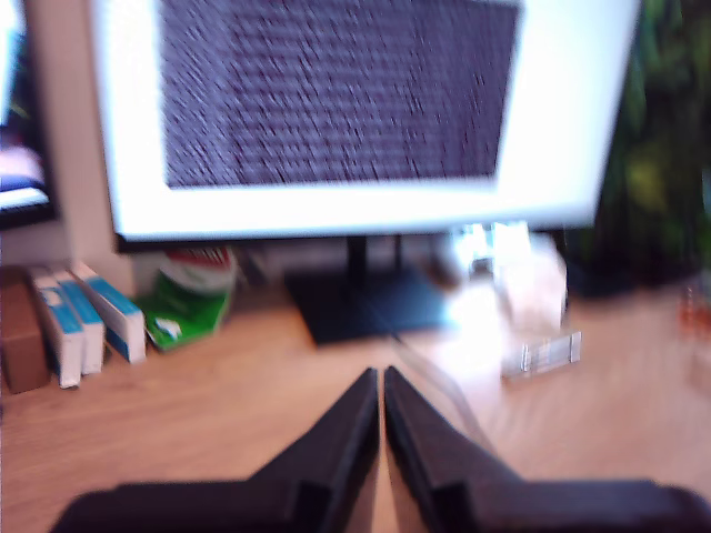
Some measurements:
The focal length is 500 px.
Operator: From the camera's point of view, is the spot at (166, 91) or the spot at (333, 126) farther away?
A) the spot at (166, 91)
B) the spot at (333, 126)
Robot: B) the spot at (333, 126)
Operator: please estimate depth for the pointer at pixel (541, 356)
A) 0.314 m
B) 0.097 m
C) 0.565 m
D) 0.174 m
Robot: C) 0.565 m
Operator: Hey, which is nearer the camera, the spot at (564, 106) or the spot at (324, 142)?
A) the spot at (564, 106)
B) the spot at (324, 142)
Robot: B) the spot at (324, 142)
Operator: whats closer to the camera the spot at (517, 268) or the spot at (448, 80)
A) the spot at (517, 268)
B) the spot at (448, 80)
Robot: B) the spot at (448, 80)
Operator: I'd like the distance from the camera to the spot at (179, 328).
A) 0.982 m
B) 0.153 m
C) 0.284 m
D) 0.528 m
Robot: D) 0.528 m
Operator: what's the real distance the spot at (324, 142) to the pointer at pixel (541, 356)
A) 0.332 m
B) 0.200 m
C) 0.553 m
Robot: A) 0.332 m
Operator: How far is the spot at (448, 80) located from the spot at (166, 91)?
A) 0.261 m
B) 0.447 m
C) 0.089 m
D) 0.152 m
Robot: A) 0.261 m
